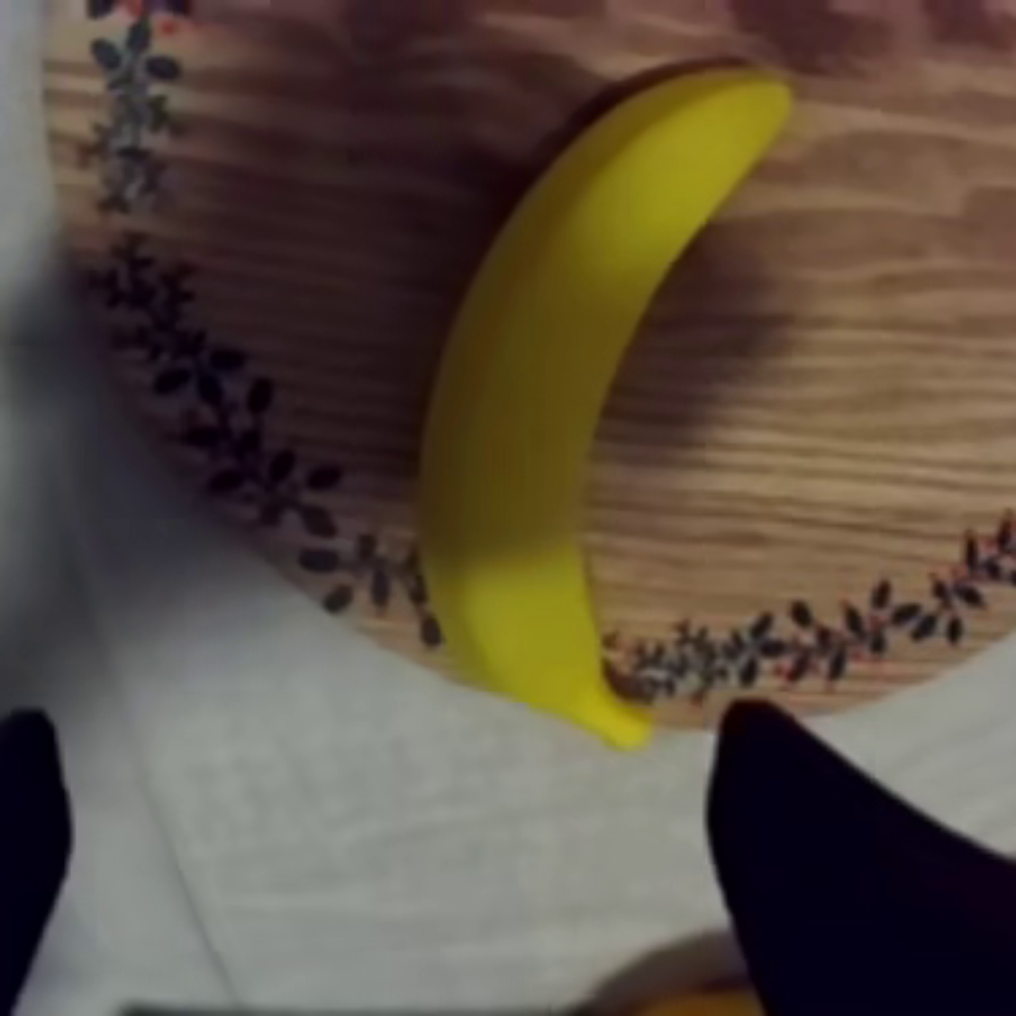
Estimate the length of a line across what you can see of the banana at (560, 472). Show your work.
Physical size: about 12.2 cm
Endpoints: (511, 695), (646, 91)
Size in the image = sqrt((646 - 511)^2 + (695 - 91)^2) = 619 px
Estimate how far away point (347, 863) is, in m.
0.274
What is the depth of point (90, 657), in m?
0.243
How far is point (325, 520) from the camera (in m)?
0.222
